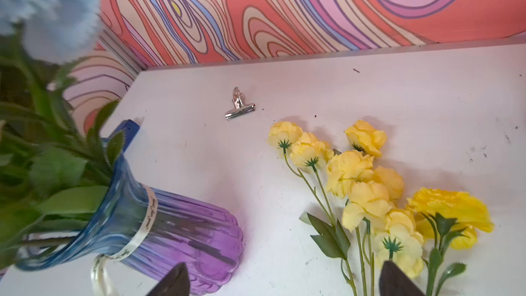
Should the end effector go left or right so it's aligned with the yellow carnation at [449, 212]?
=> Should be right.
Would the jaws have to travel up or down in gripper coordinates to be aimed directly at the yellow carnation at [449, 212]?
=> You'd move down.
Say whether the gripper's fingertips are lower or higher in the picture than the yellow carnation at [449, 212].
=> In the picture, the gripper's fingertips appear lower than the yellow carnation at [449, 212].
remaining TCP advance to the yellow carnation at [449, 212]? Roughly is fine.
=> 13 cm more.
